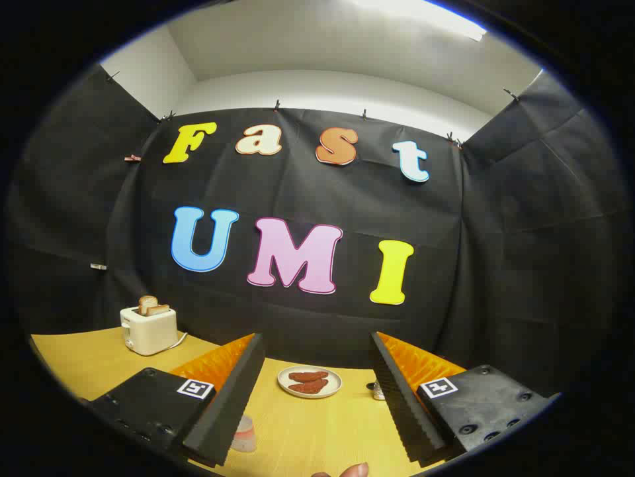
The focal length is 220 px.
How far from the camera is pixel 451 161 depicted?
3.205ft

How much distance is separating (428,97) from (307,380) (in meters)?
1.93

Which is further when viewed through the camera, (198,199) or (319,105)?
(319,105)

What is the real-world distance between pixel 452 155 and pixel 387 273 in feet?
2.90

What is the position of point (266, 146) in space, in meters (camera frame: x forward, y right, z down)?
(0.962, -0.250, -0.519)

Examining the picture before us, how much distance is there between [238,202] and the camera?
34.48 inches

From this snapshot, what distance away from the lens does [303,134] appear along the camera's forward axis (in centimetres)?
97.9

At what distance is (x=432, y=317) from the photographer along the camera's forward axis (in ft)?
2.57

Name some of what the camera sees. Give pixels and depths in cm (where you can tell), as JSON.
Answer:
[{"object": "cup", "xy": [245, 434]}, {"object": "wooden tabletop", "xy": [315, 423]}, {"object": "white toaster", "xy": [149, 329], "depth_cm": 45.9}, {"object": "white plate", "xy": [286, 383]}]

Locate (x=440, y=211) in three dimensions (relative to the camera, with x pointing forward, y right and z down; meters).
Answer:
(0.898, 0.574, -0.154)

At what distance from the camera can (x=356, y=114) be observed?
3.548 feet

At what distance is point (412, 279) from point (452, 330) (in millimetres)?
335

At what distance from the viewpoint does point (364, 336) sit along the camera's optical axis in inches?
30.00

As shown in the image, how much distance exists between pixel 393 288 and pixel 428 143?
930 mm

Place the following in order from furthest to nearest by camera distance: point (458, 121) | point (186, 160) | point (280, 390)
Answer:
point (458, 121), point (186, 160), point (280, 390)

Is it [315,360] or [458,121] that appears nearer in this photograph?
[315,360]

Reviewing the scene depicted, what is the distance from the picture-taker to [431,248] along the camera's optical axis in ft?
2.80

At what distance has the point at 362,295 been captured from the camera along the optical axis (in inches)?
31.49
